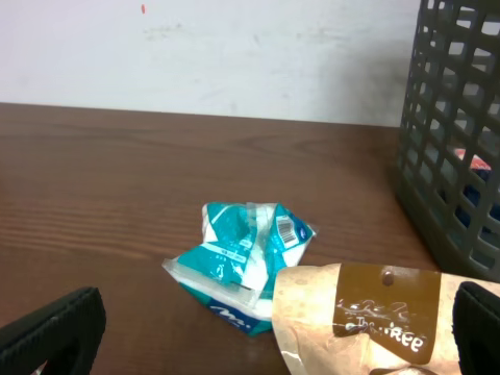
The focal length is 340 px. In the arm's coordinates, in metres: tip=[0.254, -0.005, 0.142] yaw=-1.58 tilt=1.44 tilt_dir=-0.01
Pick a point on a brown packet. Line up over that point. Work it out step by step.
Brown packet: pixel (361, 314)
Spot straight below the gripper: below the picture
Offset right in the picture ≈ 0.073 m
Offset up in the picture ≈ 0.082 m
Picture right, in the arm's axes = (cos(yaw), sin(yaw)) = (cos(-1.58), sin(-1.58)) = (-0.009, -1.000)
Picture up, in the arm's axes = (-sin(yaw), cos(yaw)) = (1.000, -0.009)
Move = offset right · picture right + offset up · picture up = 0.073 · (-0.009, -1.000) + 0.082 · (1.000, -0.009) = (0.081, -0.074) m
Goal = tip + move = (0.254, -0.005) + (0.081, -0.074) = (0.335, -0.079) m
Distance to move = √(0.081² + (-0.074)²) = 0.110 m
Lined up before the move (within 0.02 m)? 0.110 ≥ 0.02, so no
